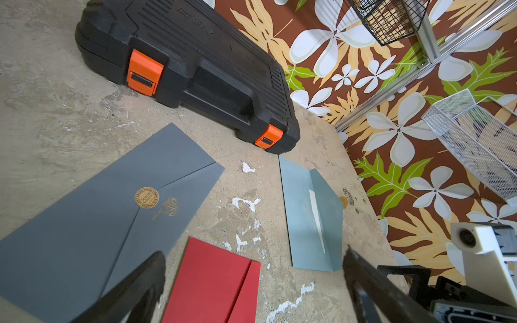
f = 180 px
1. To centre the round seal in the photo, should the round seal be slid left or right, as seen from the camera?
Right.
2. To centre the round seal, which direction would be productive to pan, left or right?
Left.
